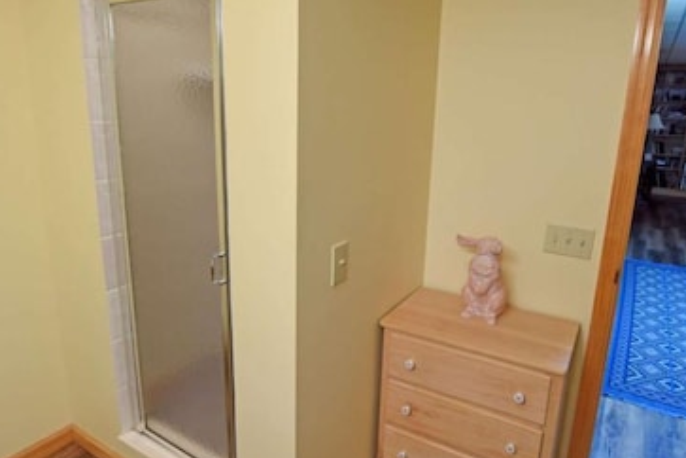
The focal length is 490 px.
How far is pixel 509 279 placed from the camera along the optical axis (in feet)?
6.44

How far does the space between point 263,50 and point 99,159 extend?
0.87 metres

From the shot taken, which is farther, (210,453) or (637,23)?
(210,453)

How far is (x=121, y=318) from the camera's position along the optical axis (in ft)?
6.43

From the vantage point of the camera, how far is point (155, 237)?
6.05 ft

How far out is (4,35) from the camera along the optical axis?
181cm

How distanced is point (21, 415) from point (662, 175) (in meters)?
9.89

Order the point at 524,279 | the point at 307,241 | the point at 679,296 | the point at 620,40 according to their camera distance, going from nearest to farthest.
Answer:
the point at 307,241 < the point at 620,40 < the point at 524,279 < the point at 679,296

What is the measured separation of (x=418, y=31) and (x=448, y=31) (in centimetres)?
21

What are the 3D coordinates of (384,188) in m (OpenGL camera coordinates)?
(0.15, 0.14, -1.72)

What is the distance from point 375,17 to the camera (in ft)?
4.90

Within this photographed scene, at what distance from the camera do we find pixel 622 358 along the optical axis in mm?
3003

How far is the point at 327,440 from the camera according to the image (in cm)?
166

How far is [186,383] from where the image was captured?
1.91 meters

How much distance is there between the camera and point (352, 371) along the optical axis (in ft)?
5.69

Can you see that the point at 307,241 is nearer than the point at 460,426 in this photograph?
Yes

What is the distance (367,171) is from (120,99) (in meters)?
0.93

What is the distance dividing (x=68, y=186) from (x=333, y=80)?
118cm

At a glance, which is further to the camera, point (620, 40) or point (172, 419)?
point (172, 419)

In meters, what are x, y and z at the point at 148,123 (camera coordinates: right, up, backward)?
(-0.68, 0.37, -1.74)

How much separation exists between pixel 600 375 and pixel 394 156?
1.13 metres

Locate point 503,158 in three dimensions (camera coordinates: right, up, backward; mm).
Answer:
(617, 274, -1885)

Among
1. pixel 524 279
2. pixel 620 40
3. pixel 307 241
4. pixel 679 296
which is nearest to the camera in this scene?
pixel 307 241
